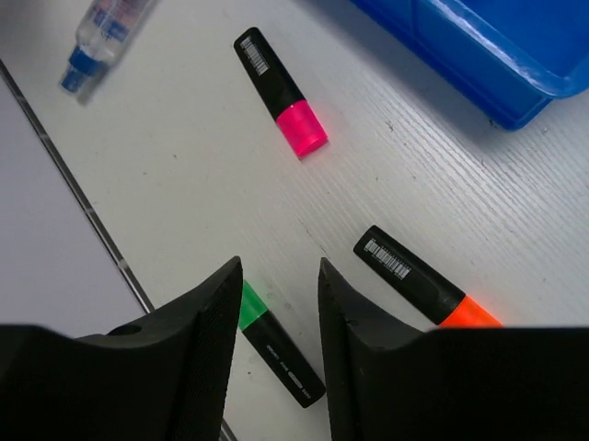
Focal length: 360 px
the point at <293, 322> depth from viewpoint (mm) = 274
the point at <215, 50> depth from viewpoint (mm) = 290
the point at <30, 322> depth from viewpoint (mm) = 367
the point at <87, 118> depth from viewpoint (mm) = 338
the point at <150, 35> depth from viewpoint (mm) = 311
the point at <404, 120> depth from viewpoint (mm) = 243
